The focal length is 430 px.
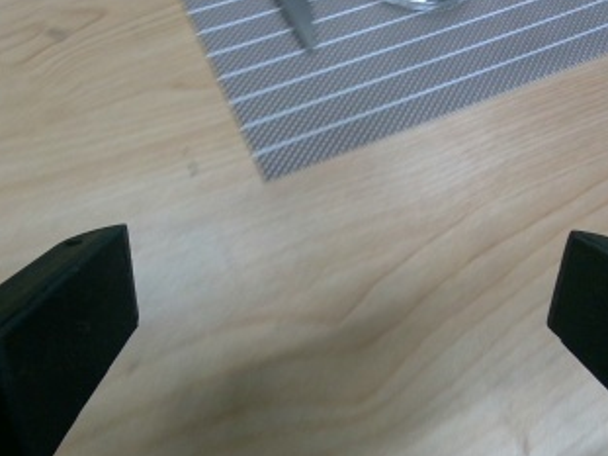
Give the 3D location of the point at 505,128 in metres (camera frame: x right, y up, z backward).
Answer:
(0.079, 0.039, -0.167)

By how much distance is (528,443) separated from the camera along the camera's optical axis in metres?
0.128

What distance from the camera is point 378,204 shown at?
155 mm

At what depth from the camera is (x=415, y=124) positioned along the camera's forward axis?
0.167 metres

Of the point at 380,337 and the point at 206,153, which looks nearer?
the point at 380,337

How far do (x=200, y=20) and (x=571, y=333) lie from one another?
0.179 meters

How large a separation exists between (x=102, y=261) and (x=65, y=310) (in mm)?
13

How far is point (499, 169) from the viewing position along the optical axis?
0.526ft

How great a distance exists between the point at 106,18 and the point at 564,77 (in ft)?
0.646

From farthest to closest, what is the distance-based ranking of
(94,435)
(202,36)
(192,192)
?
(202,36), (192,192), (94,435)

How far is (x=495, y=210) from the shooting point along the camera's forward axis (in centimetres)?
15.4

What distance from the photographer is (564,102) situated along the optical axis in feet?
0.562

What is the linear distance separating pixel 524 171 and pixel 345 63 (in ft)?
0.272

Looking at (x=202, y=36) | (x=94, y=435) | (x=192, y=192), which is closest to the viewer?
(x=94, y=435)

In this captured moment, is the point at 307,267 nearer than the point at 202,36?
Yes

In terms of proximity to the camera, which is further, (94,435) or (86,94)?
(86,94)

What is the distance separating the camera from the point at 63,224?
0.151 m

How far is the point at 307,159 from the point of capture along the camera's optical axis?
0.161m

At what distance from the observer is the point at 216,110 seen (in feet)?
0.552

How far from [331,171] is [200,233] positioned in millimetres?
53

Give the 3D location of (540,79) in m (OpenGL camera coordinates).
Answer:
(0.098, 0.062, -0.175)

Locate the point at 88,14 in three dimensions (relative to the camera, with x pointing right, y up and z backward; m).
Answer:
(-0.095, 0.094, -0.185)

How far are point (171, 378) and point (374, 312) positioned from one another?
0.069 meters
